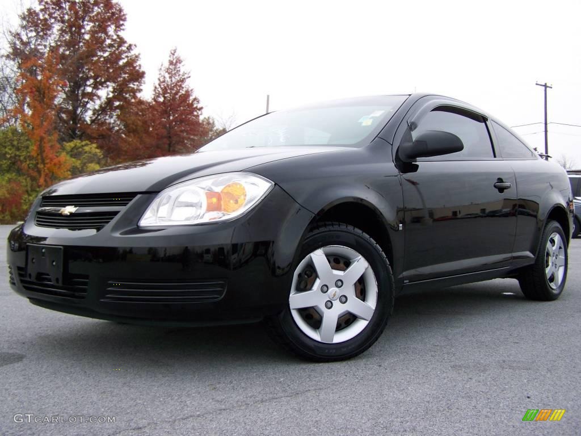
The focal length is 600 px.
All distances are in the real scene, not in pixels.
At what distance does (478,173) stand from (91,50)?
25.6m

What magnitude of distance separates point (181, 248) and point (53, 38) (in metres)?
26.0

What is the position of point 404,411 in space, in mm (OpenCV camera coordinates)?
(442, 749, 2314)

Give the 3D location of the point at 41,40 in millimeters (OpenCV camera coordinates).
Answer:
(-9680, -6905, 23234)

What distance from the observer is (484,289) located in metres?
5.65

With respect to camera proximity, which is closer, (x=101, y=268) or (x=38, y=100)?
(x=101, y=268)

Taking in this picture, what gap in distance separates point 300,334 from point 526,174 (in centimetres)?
262

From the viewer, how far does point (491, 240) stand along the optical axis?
13.4 ft

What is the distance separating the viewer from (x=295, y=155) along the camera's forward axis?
312 cm

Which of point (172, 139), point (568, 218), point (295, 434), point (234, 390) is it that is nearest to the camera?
point (295, 434)

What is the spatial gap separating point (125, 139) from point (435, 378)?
25.5 m

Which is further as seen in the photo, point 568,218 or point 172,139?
point 172,139

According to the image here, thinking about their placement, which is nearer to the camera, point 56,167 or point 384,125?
point 384,125

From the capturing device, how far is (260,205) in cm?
272

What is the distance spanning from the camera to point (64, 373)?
2.79m

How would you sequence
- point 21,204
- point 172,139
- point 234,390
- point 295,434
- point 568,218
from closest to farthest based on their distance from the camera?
point 295,434 < point 234,390 < point 568,218 < point 21,204 < point 172,139

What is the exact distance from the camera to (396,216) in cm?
332

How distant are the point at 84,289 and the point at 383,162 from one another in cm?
173

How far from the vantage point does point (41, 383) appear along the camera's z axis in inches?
104

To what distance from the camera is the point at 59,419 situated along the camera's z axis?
2.21 metres

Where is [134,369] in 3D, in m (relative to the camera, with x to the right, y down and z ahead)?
(-0.75, 0.72, 2.86)

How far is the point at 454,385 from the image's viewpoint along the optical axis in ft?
8.64

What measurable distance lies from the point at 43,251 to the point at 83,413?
95 cm
